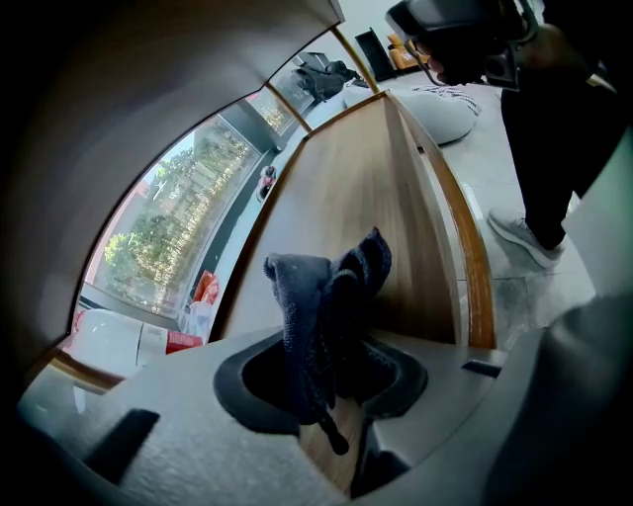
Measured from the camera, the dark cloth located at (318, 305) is 86mm away.
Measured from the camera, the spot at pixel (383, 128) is 224mm away.
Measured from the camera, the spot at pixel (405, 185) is 154mm away.
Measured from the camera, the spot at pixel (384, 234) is 143mm away.
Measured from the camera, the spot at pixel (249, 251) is 275mm away.
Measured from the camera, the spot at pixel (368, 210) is 168mm away.
